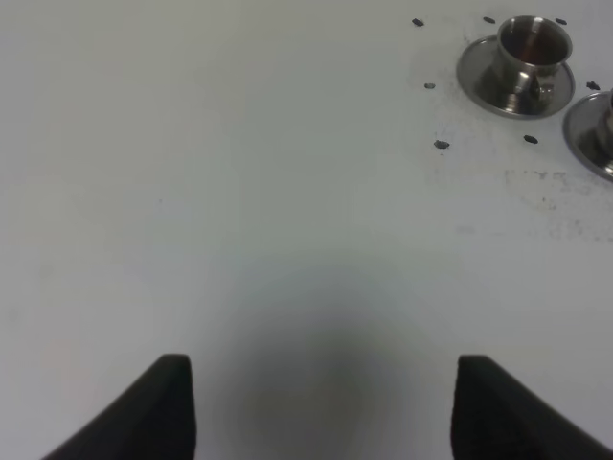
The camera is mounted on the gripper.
Tell me the distance from the viewpoint to the point at (504, 117). (in mm) Return JSON. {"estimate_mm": 460}
How far apart are the point at (394, 289) and the point at (504, 117) in real space, point to point (mm)? Return JSON. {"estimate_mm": 184}
What is the depth value of the point at (355, 277) (mm)? Return JSON. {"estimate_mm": 375}
